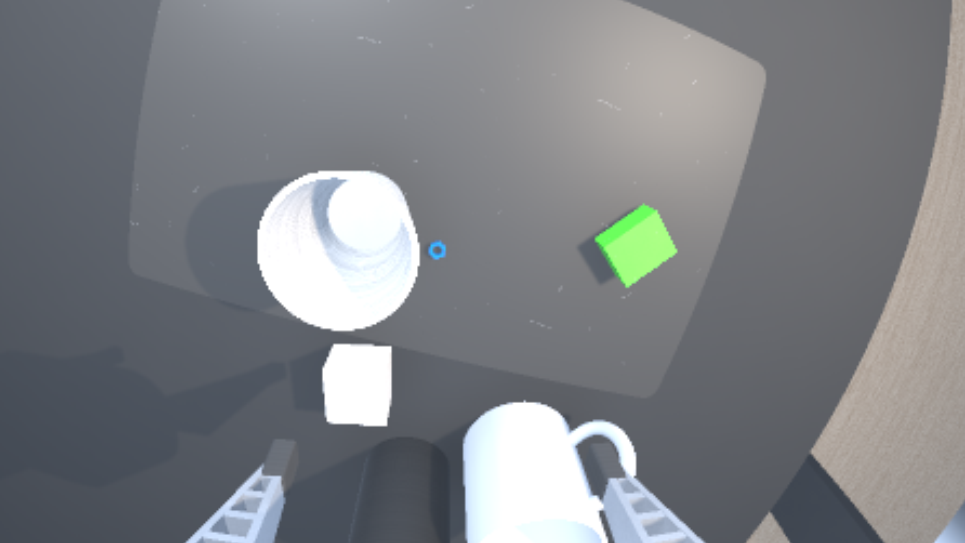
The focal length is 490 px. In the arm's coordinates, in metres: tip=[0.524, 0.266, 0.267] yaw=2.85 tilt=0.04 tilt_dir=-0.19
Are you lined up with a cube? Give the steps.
Cube: at (358, 383)
Spot straight below the gripper: (444, 267)
Error right in the picture ≈ -0.051 m
Error up in the picture ≈ -0.066 m
Picture right, in the arm's axes = (cos(yaw), sin(yaw)) = (cos(2.85), sin(2.85)) = (-0.958, 0.287)
Picture up, in the arm's axes = (-sin(yaw), cos(yaw)) = (-0.287, -0.958)
Move = error right × picture right + error up × picture up = -0.051 × (-0.958, 0.287) + (-0.066) × (-0.287, -0.958) = (0.068, 0.049) m
Target = tip + move = (0.524, 0.266) + (0.068, 0.049) = (0.592, 0.315) m
Distance to move = √(0.068² + 0.049²) = 0.084 m
Lined up (within 0.02 m)? 0.084 ≥ 0.02, so no
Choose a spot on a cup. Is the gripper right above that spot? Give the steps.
Cup: at (338, 249)
Spot straight below the gripper: (444, 267)
Error right in the picture ≈ -0.065 m
Error up in the picture ≈ 0.014 m
Picture right, in the arm's axes = (cos(yaw), sin(yaw)) = (cos(2.85), sin(2.85)) = (-0.958, 0.287)
Picture up, in the arm's axes = (-sin(yaw), cos(yaw)) = (-0.287, -0.958)
Move = error right × picture right + error up × picture up = -0.065 × (-0.958, 0.287) + 0.014 × (-0.287, -0.958) = (0.058, -0.032) m
Target = tip + move = (0.524, 0.266) + (0.058, -0.032) = (0.582, 0.234) m
Distance to move = √(0.058² + (-0.032)²) = 0.066 m
Lined up (within 0.02 m)? 0.066 ≥ 0.02, so no
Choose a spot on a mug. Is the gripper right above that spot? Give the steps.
Mug: at (531, 485)
Spot straight below the gripper: (444, 267)
Error right in the picture ≈ 0.055 m
Error up in the picture ≈ -0.102 m
Picture right, in the arm's axes = (cos(yaw), sin(yaw)) = (cos(2.85), sin(2.85)) = (-0.958, 0.287)
Picture up, in the arm's axes = (-sin(yaw), cos(yaw)) = (-0.287, -0.958)
Move = error right × picture right + error up × picture up = 0.055 × (-0.958, 0.287) + (-0.102) × (-0.287, -0.958) = (-0.023, 0.114) m
Target = tip + move = (0.524, 0.266) + (-0.023, 0.114) = (0.501, 0.380) m
Distance to move = √((-0.023)² + 0.114²) = 0.116 m
Lined up (within 0.02 m)? 0.116 ≥ 0.02, so no
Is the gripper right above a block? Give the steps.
Block: at (637, 245)
Spot straight below the gripper: (444, 267)
Error right in the picture ≈ 0.118 m
Error up in the picture ≈ 0.025 m
Picture right, in the arm's axes = (cos(yaw), sin(yaw)) = (cos(2.85), sin(2.85)) = (-0.958, 0.287)
Picture up, in the arm's axes = (-sin(yaw), cos(yaw)) = (-0.287, -0.958)
Move = error right × picture right + error up × picture up = 0.118 × (-0.958, 0.287) + 0.025 × (-0.287, -0.958) = (-0.120, 0.010) m
Target = tip + move = (0.524, 0.266) + (-0.120, 0.010) = (0.404, 0.276) m
Distance to move = √((-0.120)² + 0.010²) = 0.120 m
Lined up (within 0.02 m)? 0.120 ≥ 0.02, so no
